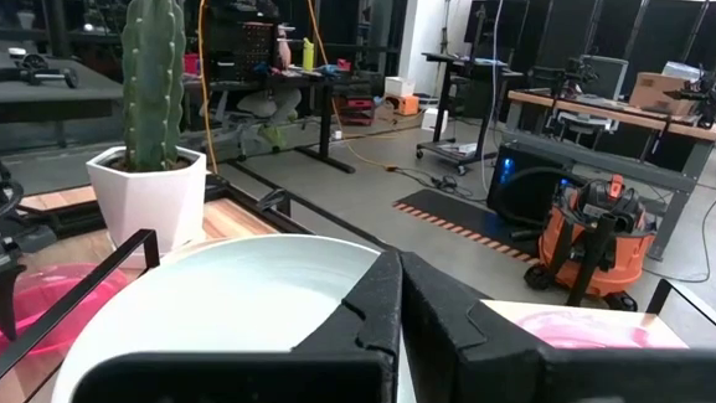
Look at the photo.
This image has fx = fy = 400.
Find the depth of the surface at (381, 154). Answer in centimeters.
417.3
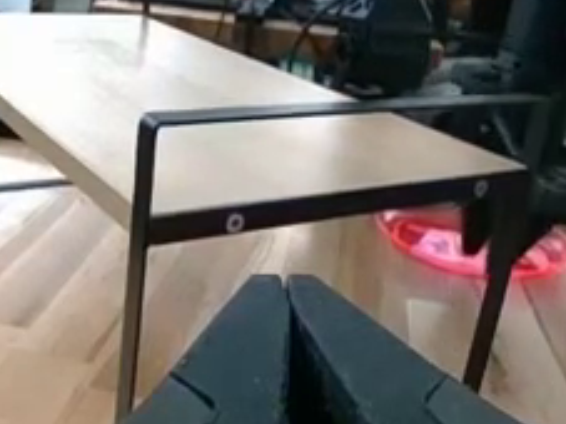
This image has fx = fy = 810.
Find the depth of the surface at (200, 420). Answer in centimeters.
6.6
